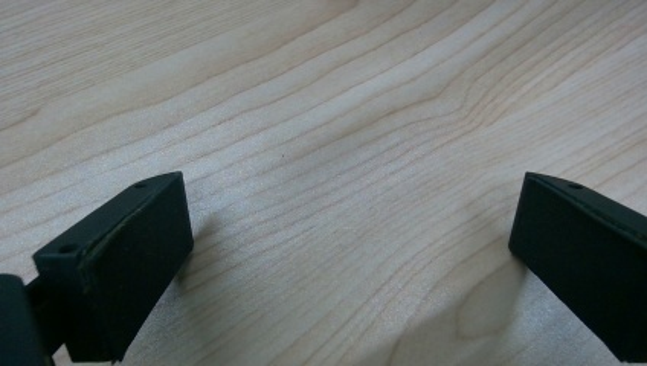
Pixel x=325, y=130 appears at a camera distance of eleven centimetres.
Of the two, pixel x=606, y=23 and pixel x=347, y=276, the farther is pixel x=606, y=23.
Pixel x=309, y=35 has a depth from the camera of thirteen centimetres.
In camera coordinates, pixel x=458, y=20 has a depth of fourteen centimetres.
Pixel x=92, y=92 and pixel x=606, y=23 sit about twenty-one centimetres from each other.
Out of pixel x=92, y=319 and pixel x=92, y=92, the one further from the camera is pixel x=92, y=92.
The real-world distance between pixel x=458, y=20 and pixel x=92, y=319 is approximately sixteen centimetres.
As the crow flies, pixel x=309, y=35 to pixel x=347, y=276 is nine centimetres.
